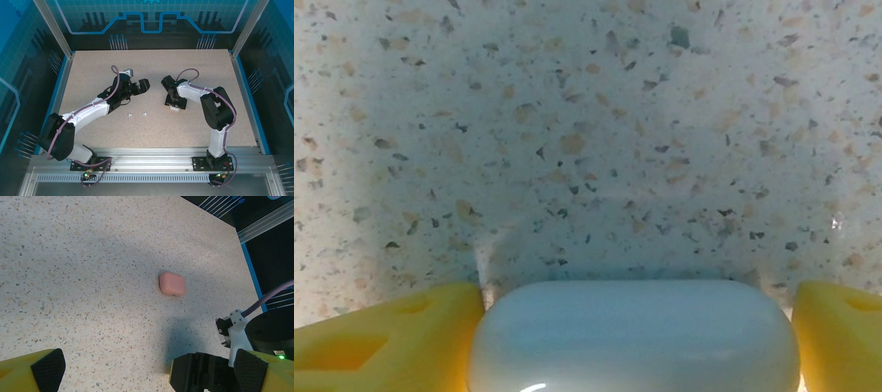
Prompt: fingertips—the closed white case located at [633, 349] distance? (Unit: centimetres) Just the number.
Response: 2.1

